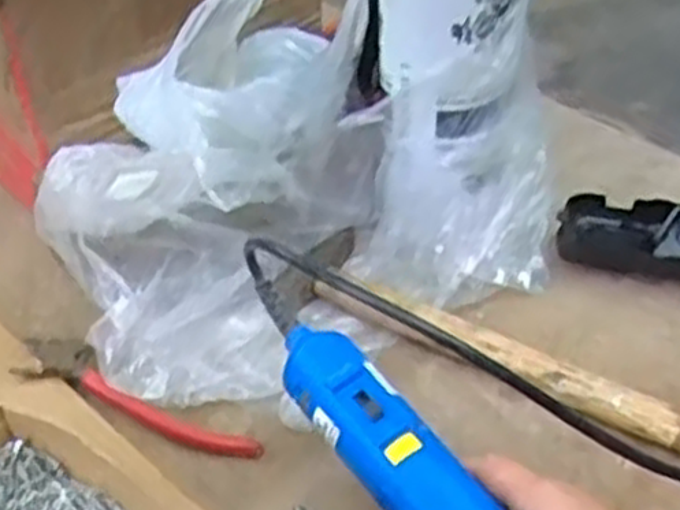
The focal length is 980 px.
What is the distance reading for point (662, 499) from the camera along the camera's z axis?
0.461 metres

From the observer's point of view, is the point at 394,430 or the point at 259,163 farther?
the point at 259,163

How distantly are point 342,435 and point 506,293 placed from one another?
0.172 metres

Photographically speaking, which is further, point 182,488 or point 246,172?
point 246,172

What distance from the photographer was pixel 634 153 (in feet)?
2.218

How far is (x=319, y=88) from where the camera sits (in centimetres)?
57.9

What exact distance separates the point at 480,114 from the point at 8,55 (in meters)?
0.262

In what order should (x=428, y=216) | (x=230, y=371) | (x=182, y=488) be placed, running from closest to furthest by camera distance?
(x=182, y=488) → (x=230, y=371) → (x=428, y=216)

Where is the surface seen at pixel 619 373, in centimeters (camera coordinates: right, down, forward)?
(14.8, 6.3, 52.8)

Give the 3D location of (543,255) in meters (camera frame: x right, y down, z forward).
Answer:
(0.120, 0.000, 0.588)

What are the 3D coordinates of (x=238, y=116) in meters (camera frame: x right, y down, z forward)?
(-0.056, -0.076, 0.545)

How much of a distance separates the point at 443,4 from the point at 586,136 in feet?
0.748

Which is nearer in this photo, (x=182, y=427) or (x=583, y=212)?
(x=182, y=427)

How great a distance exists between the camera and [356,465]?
0.432 m

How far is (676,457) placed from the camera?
481mm

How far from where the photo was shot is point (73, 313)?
57.5cm

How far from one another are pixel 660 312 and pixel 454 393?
0.134 meters

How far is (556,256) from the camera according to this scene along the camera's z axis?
0.589m

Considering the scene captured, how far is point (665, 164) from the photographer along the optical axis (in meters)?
0.663

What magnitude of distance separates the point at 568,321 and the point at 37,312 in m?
0.311

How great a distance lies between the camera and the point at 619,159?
67.5 centimetres

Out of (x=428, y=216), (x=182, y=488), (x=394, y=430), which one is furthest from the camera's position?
(x=428, y=216)

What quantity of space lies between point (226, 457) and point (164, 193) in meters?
0.141
